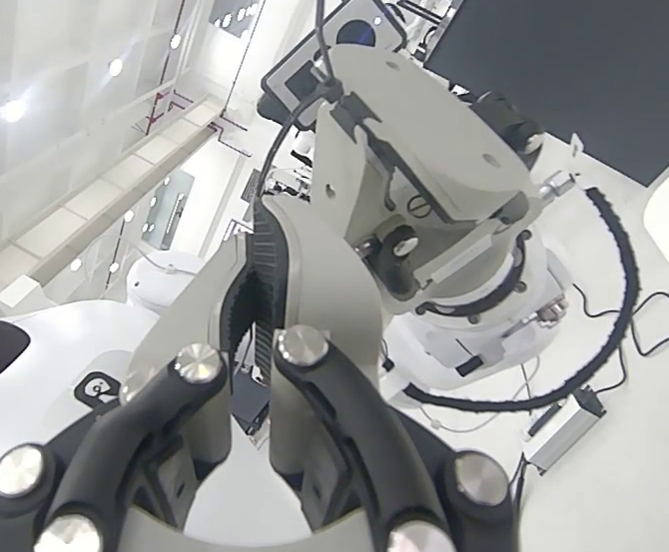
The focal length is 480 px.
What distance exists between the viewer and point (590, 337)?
1.76m

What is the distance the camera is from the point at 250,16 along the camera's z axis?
5907 millimetres

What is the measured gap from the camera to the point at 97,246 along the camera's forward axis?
18.681 feet

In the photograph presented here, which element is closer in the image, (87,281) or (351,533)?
(351,533)

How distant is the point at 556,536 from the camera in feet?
4.71

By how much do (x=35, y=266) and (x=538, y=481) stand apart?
15.529 ft

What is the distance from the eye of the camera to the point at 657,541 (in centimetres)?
119.3

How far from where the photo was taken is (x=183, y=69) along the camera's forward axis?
626.5 centimetres

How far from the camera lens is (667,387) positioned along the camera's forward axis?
1395mm

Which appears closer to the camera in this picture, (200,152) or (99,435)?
(99,435)

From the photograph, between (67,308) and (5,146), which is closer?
(67,308)

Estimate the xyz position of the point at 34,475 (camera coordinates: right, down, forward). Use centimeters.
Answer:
(-4.4, 3.1, 6.8)

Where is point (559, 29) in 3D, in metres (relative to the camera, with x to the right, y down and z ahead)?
(0.656, -0.708, 1.435)

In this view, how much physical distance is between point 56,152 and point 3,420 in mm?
5231

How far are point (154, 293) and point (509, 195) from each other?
460 mm

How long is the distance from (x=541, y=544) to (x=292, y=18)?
601.8cm

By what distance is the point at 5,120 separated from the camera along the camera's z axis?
3717 mm
